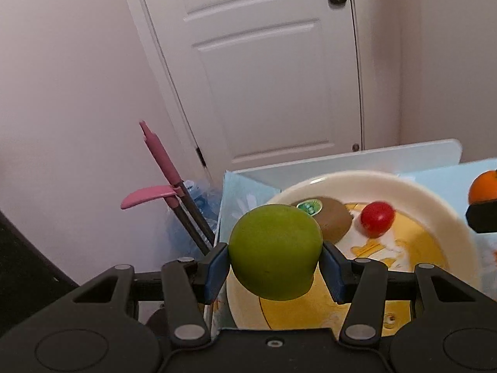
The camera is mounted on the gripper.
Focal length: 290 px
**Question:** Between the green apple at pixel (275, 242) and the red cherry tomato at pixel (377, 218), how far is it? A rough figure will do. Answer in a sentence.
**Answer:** I'd say 141 millimetres.

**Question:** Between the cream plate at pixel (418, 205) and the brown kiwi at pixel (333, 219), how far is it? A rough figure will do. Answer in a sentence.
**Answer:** I'd say 85 millimetres.

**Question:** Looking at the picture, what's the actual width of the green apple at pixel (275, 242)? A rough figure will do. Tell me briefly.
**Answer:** Maybe 44 millimetres.

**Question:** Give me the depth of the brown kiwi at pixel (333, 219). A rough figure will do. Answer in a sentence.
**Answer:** It's about 241 millimetres away.

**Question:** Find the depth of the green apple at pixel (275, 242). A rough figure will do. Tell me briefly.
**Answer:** About 131 millimetres.

